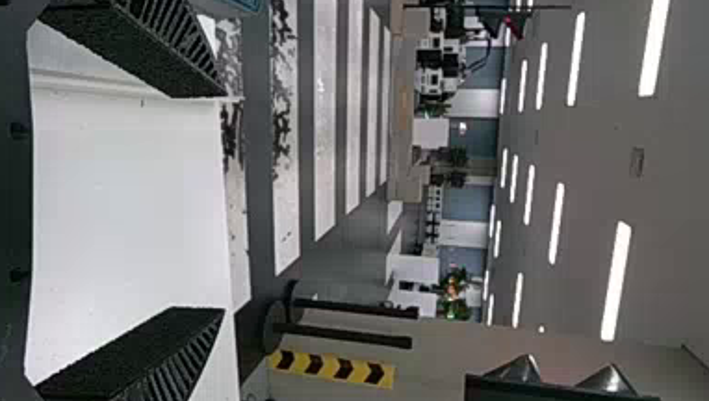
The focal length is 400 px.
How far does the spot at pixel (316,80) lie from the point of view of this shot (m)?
Depth: 3.066 m.
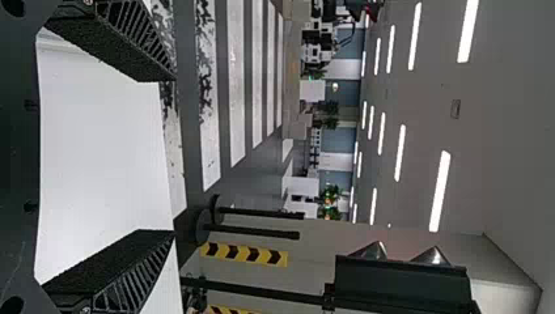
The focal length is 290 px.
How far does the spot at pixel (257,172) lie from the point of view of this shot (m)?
Depth: 4.510 m.
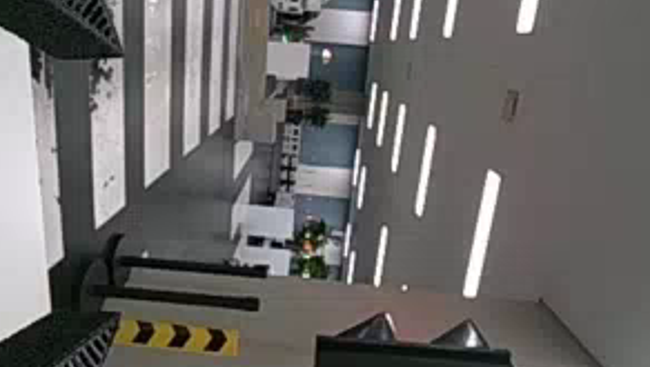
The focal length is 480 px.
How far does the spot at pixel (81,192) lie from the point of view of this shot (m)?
Depth: 2.256 m.
